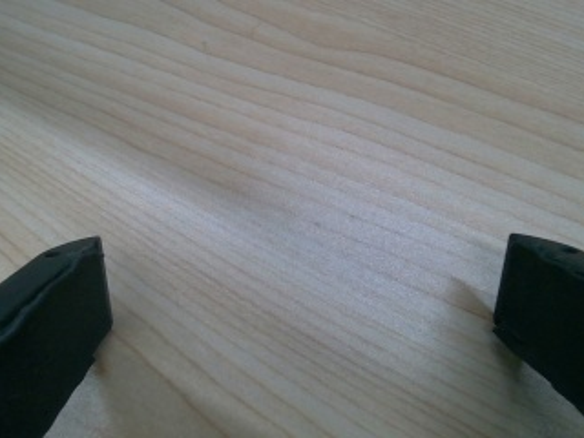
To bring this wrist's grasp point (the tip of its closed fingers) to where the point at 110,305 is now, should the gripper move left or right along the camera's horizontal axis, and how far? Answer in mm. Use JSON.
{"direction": "left", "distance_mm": 44}

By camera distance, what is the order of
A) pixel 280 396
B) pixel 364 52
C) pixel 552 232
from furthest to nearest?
pixel 364 52, pixel 552 232, pixel 280 396

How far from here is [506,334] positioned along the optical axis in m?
0.09

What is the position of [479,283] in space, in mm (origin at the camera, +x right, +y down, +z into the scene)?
(47, 16, 104)

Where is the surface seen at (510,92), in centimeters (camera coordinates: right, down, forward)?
(7.1, -4.2, 13.5)

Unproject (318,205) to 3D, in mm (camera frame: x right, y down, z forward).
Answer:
(7, -4, 111)

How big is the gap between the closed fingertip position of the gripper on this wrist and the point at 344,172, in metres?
0.03

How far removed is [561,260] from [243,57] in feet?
0.36

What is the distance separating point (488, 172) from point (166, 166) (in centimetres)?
9.4

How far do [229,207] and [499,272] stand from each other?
73mm

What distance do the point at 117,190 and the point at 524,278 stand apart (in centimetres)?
10.1

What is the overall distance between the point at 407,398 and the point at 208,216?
6.6 cm

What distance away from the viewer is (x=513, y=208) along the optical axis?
114 millimetres

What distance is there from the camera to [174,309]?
95mm

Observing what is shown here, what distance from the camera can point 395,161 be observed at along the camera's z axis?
11.9 cm

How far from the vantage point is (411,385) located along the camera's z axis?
91 mm

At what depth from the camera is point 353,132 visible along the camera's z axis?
0.405 ft

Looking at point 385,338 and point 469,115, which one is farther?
point 469,115

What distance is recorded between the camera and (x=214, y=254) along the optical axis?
10.2 centimetres

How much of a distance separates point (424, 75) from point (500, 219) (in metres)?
0.06

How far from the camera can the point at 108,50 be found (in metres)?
0.13

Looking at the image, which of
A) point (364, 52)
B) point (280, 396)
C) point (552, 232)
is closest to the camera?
point (280, 396)

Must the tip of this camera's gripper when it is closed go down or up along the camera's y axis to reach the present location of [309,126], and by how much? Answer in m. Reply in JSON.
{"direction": "up", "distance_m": 0.037}

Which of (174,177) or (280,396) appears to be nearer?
(280,396)

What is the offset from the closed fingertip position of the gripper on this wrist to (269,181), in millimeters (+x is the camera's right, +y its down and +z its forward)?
(-8, -19, 1)

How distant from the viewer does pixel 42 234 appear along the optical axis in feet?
0.33
